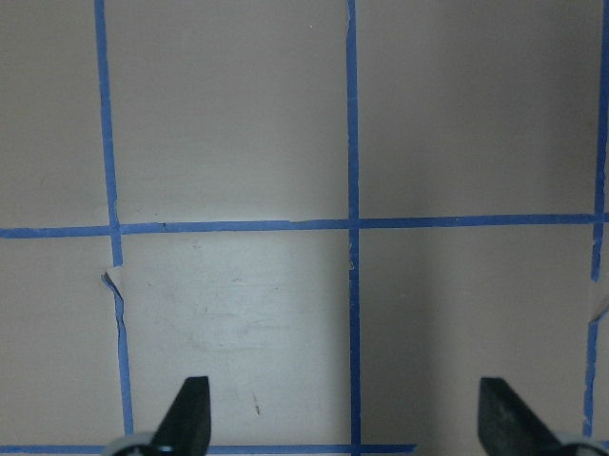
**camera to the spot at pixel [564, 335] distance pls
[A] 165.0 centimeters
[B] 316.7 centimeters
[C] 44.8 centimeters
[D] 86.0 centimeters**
C

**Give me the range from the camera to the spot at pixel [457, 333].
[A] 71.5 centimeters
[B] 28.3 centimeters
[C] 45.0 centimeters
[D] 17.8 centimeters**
C

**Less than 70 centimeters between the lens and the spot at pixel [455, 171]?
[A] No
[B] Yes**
B

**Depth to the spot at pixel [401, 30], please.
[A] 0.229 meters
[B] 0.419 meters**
B

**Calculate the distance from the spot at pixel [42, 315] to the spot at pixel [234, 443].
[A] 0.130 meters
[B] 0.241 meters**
B

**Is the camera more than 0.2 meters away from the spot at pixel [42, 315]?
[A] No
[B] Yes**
B

